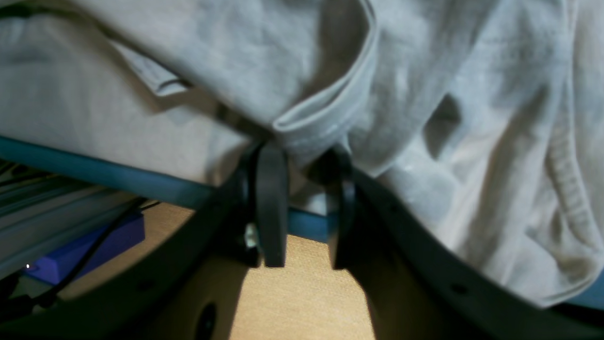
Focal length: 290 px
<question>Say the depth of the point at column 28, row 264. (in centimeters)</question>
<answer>29.1 centimeters</answer>
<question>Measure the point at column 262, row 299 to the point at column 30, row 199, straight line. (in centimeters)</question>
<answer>89.7 centimeters</answer>
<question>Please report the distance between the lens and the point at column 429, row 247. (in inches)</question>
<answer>2.6 inches</answer>
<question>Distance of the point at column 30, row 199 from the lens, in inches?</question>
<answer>11.6 inches</answer>
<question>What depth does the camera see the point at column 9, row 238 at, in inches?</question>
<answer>10.6 inches</answer>
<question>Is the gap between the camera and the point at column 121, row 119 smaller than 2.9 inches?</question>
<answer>no</answer>
